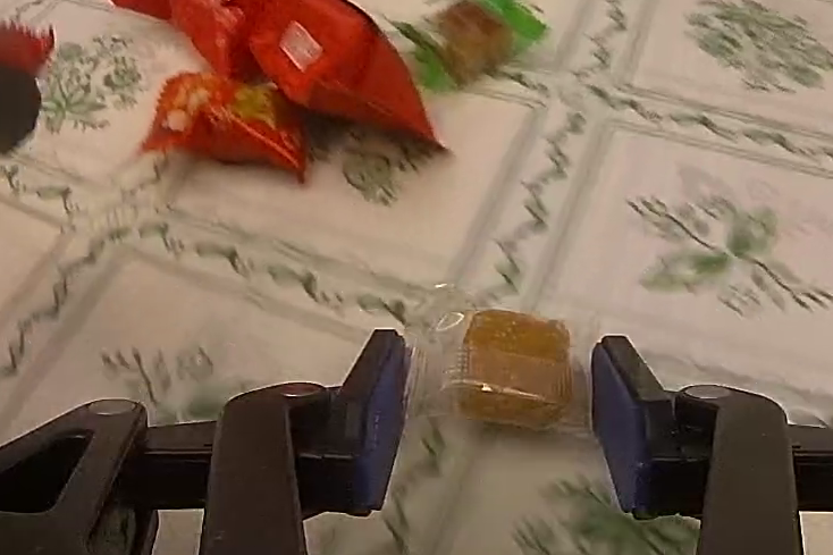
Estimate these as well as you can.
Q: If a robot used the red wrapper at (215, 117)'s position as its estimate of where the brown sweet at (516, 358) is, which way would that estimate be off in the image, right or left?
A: Left
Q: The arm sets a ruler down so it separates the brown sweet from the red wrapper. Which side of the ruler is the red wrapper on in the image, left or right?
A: Left
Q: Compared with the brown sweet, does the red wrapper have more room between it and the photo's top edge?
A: No
